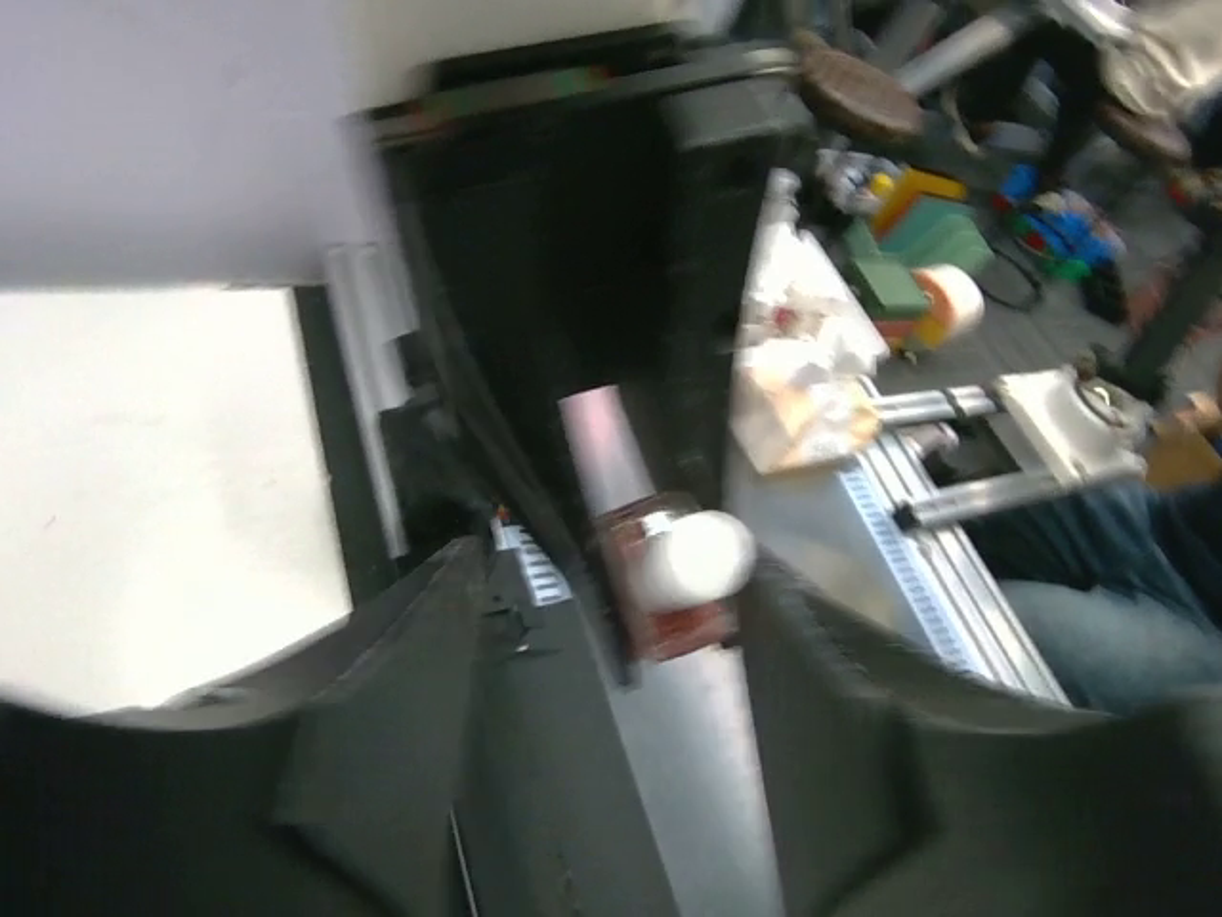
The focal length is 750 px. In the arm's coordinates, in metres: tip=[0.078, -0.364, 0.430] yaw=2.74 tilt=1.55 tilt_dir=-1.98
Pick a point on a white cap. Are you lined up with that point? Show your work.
White cap: pixel (697, 562)
Where the gripper would land if lowered vertically: (393, 887)
Offset right in the picture ≈ 0.011 m
Offset up in the picture ≈ -0.008 m, after correcting for the viewing angle (in raw pixels, the point is above the landing spot)
Picture right, in the arm's axes = (cos(yaw), sin(yaw)) = (cos(2.74), sin(2.74)) = (-0.920, 0.391)
Picture up, in the arm's axes = (-sin(yaw), cos(yaw)) = (-0.391, -0.920)
Move = offset right × picture right + offset up × picture up = 0.011 × (-0.920, 0.391) + (-0.008) × (-0.391, -0.920) = (-0.007, 0.012) m
Goal = tip + move = (0.078, -0.364) + (-0.007, 0.012) = (0.071, -0.352) m
Length of the move = √((-0.007)² + 0.012²) = 0.014 m
Lined up (within 0.02 m)? 0.014 < 0.02, so yes
